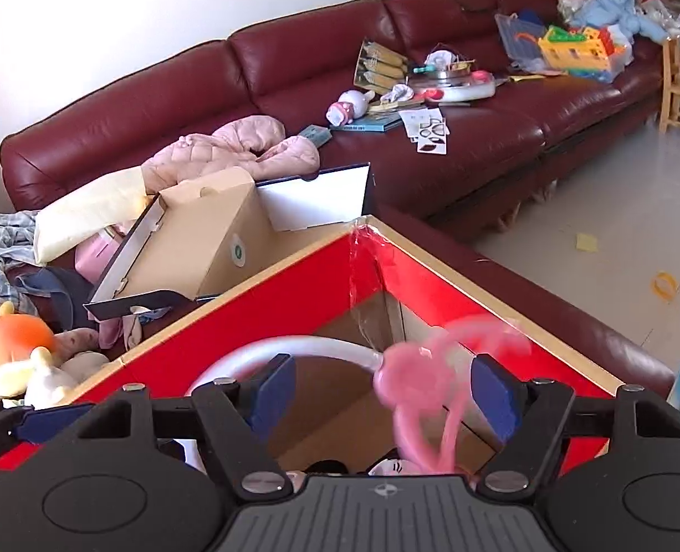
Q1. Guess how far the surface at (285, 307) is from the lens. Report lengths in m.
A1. 0.338 m

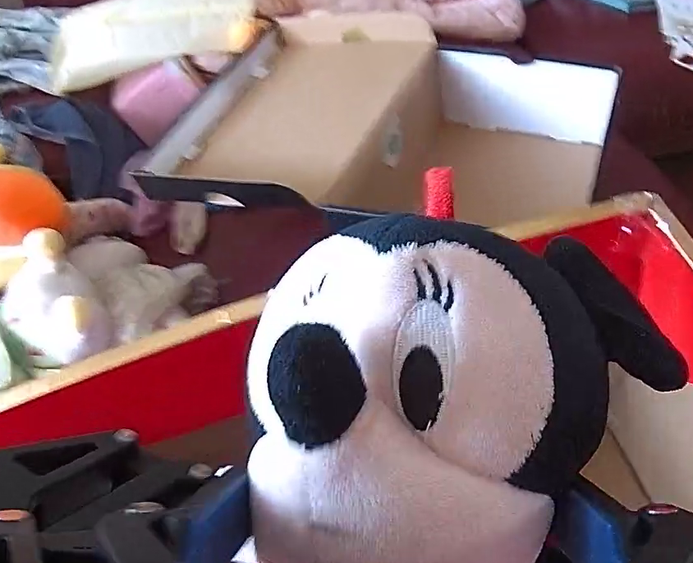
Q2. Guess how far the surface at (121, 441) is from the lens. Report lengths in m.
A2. 0.187 m

